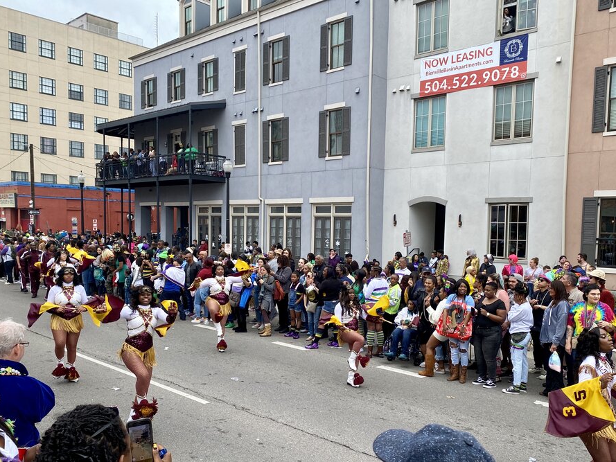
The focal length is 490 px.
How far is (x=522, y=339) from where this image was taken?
25.1 feet

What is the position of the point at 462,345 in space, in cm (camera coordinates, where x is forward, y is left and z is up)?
(800, -257, -191)

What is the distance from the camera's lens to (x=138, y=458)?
9.88ft

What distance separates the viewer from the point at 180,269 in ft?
41.5

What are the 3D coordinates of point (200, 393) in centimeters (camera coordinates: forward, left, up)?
(727, 160, -242)

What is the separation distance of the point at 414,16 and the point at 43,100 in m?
45.2

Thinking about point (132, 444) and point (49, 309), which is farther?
point (49, 309)

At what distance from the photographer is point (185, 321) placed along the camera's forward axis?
13011 mm

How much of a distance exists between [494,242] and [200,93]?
1604 cm

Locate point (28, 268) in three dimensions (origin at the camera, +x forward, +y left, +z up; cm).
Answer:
(1720, 973, -131)

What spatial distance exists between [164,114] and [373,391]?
19.4 meters

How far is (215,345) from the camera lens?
33.8 feet

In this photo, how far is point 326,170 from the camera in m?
19.4

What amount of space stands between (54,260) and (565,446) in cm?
1320

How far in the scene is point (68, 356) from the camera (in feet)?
25.2

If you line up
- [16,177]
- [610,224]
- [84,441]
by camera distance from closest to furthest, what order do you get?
[84,441] → [610,224] → [16,177]

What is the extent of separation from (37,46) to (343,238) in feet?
149

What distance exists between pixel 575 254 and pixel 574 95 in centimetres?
470

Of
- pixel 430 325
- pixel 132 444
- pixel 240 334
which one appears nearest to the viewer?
pixel 132 444

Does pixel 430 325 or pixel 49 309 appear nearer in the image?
pixel 49 309

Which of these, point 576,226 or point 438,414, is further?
point 576,226

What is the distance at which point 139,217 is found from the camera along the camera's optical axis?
28915mm

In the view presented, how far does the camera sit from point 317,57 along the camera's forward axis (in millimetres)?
19544
